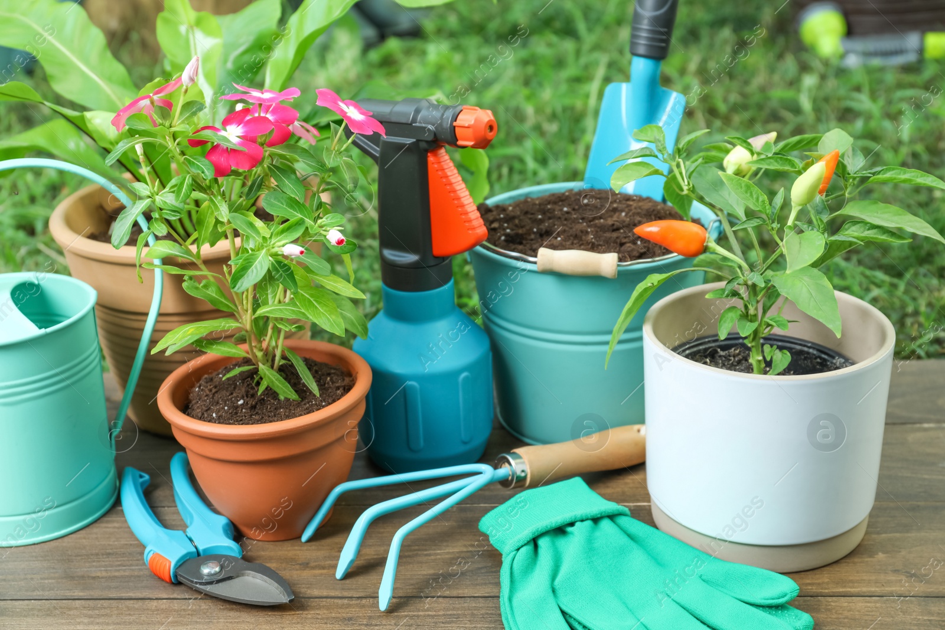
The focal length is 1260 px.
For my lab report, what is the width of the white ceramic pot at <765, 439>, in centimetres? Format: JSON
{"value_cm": 17.7}
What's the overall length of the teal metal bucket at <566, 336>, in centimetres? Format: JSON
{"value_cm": 18.4}
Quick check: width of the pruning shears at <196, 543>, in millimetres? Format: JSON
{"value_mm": 53}
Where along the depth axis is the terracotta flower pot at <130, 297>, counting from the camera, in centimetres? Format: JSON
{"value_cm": 87.7}
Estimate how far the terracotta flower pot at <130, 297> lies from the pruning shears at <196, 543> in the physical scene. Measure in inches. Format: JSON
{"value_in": 7.4}
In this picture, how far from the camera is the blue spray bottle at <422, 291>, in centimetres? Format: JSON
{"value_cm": 86.0}
